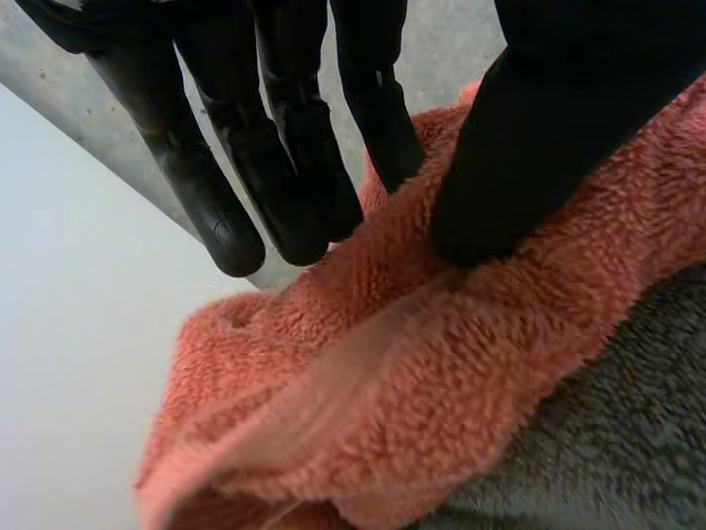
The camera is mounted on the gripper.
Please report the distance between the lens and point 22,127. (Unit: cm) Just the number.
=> 48.6
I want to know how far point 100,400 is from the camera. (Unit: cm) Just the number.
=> 46.7
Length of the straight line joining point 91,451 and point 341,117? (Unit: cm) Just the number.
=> 45.0
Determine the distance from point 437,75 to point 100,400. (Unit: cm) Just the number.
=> 50.4
